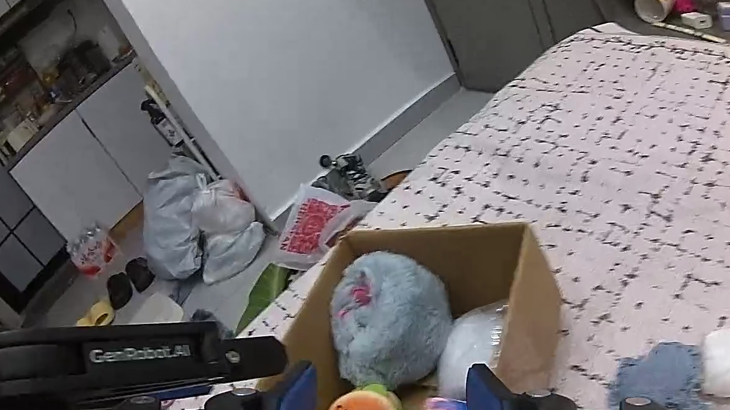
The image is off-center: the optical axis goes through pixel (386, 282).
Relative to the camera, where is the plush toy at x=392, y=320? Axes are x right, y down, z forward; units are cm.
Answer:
(0.2, 3.9, 29.9)
